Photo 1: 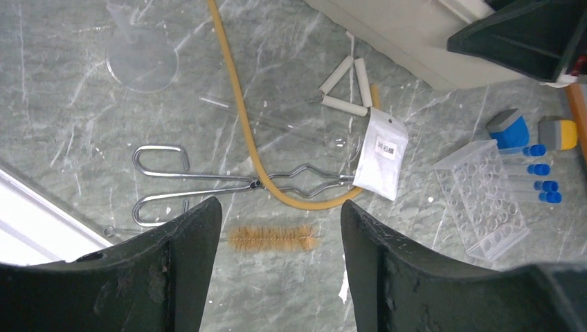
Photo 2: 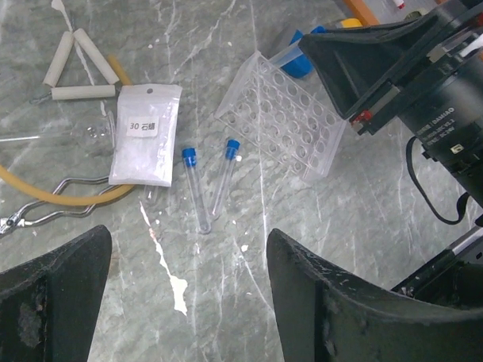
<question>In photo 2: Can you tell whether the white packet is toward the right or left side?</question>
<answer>left</answer>
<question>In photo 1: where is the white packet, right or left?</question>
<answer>right</answer>
